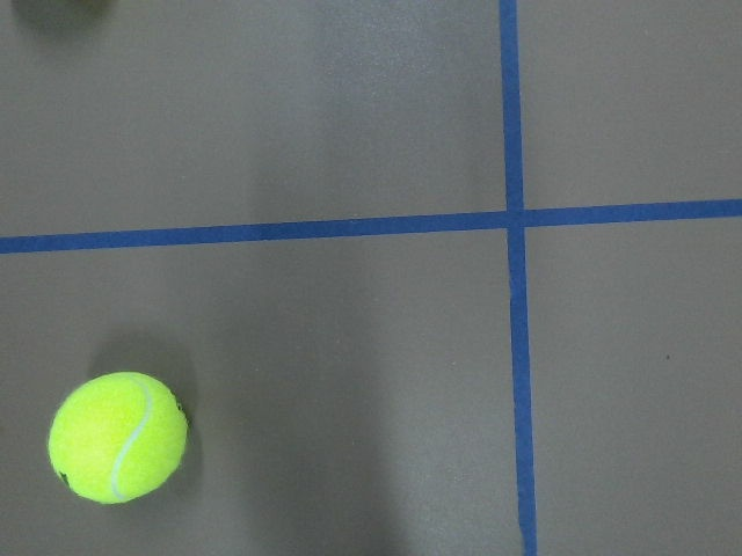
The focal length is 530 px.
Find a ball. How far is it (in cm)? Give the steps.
Position in the image: (119, 429)
Opposite edges: (88, 381), (145, 494)
Apparent span = √((145 - 88)² + (494 - 381)²) = 127 px
True span ≈ 6.7 cm
Distance from the camera = focal length · true span / apparent span = 530 · 6.7 / 127 = 28.0 cm
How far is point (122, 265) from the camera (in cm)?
33.0
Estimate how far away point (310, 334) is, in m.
0.324
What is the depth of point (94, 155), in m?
0.330
